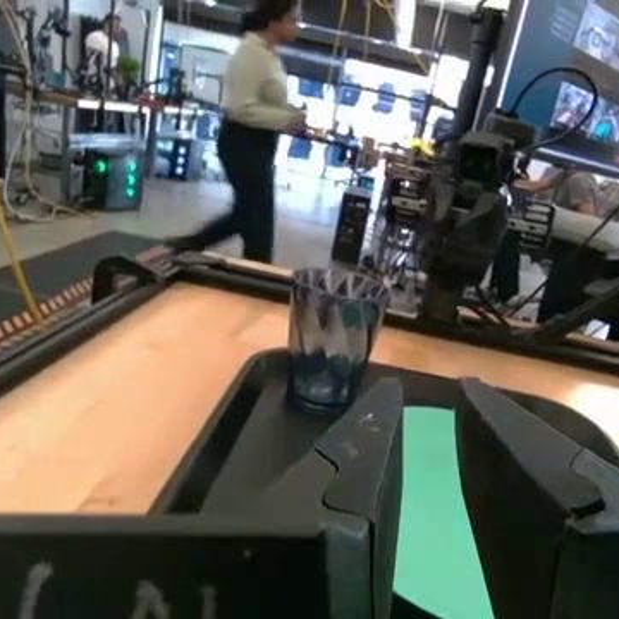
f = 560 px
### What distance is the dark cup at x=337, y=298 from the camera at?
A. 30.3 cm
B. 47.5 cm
B

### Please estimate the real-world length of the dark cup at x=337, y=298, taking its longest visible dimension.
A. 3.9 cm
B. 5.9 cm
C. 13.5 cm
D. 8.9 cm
C

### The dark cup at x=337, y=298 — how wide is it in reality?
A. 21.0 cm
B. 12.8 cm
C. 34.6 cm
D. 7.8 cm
D

